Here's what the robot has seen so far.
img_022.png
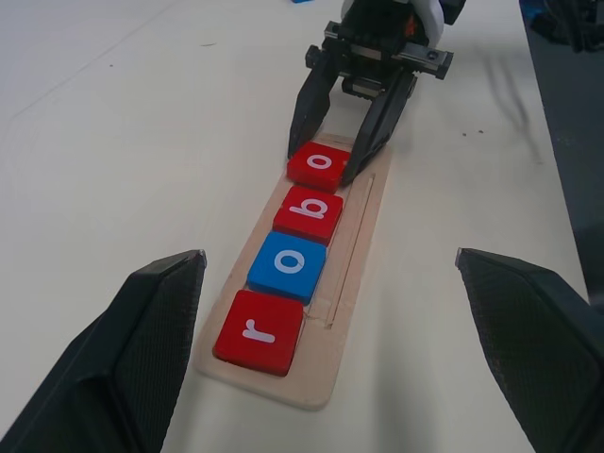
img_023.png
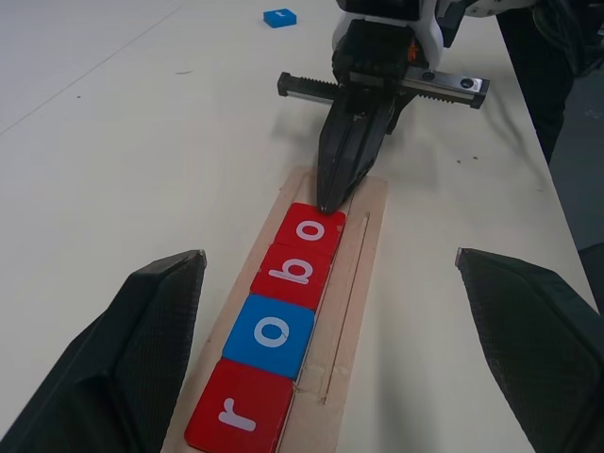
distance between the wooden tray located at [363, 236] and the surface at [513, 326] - 12 cm
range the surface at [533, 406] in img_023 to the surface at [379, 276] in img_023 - 12 cm
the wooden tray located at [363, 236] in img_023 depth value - 20 cm
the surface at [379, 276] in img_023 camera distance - 19 cm
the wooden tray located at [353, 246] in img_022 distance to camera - 20 cm
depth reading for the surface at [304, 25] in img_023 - 43 cm
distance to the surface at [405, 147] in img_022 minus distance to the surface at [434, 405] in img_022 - 11 cm
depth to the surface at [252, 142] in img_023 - 26 cm
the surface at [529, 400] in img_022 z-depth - 7 cm
